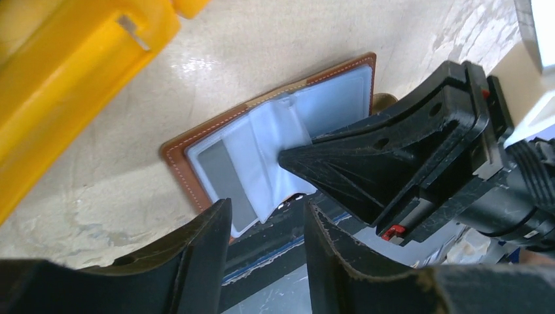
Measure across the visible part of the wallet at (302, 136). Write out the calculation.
Physical size ≈ 15.8 cm
Edges: (188, 196), (370, 101)
Size in pixels = √((370 − 188)² + (196 − 101)²) = 205 px
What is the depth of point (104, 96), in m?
0.096
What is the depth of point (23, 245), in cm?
14.2
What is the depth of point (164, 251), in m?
0.079
